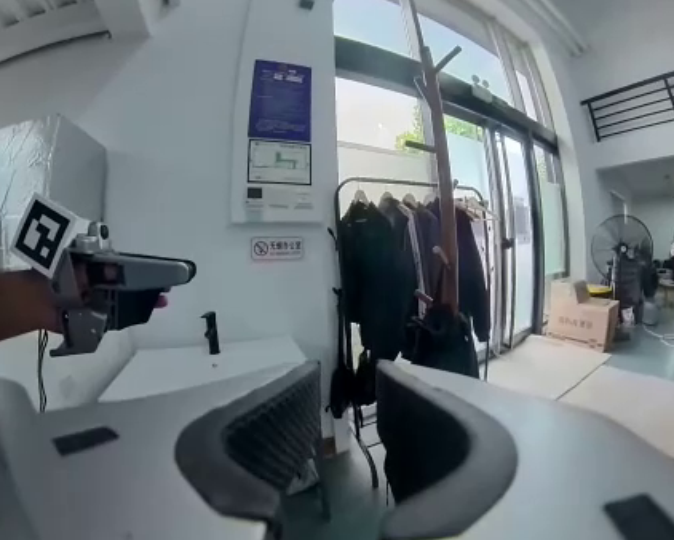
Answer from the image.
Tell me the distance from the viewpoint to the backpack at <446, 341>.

Depth: 18.3 in.

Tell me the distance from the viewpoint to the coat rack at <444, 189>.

Depth: 19.7 in.

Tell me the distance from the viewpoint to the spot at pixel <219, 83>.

Depth: 35.6 in.

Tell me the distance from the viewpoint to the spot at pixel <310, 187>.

Depth: 42.8 in.

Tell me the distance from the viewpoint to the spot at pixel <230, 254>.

Depth: 40.4 in.

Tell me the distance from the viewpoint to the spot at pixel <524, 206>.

Depth: 86.0 in.

